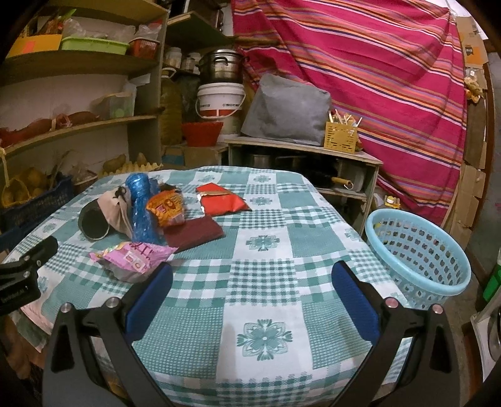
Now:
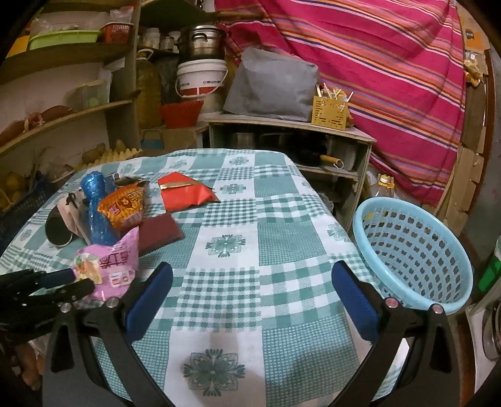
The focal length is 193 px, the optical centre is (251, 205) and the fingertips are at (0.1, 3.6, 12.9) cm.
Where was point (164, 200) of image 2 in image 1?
[204, 205]
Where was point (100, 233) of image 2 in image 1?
[143, 230]
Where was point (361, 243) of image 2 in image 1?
[374, 241]
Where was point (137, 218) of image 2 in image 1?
[181, 219]
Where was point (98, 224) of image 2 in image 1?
[141, 221]
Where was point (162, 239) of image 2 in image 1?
[207, 236]
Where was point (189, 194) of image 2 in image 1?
[226, 202]
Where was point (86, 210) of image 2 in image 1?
[132, 207]
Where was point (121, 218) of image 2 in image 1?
[168, 216]
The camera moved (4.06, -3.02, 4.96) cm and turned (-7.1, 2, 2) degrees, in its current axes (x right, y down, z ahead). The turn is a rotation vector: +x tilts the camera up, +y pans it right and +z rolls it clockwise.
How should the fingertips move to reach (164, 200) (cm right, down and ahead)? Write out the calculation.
Same point in image 1: (204, 205)
Lens distortion: too large to triangulate
Depth by eye ≈ 28.3 cm
Right of the camera ≈ -13.6 cm
Down from the camera ≈ -0.7 cm
Offset = (right, down, depth) − fingertips = (-13.6, -0.7, 28.3) − (0.1, 3.6, 12.9) = (-13.7, -4.3, 15.4) cm
Would closing now pinch that exact spot? no
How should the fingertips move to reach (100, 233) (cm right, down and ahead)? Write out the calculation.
Same point in image 1: (143, 230)
Lens distortion: too large to triangulate
Depth by eye ≈ 19.0 cm
Right of the camera ≈ -19.4 cm
Down from the camera ≈ 3.6 cm
Offset = (right, down, depth) − fingertips = (-19.4, 3.6, 19.0) − (0.1, 3.6, 12.9) = (-19.5, 0.0, 6.1) cm
Would closing now pinch that exact spot? no
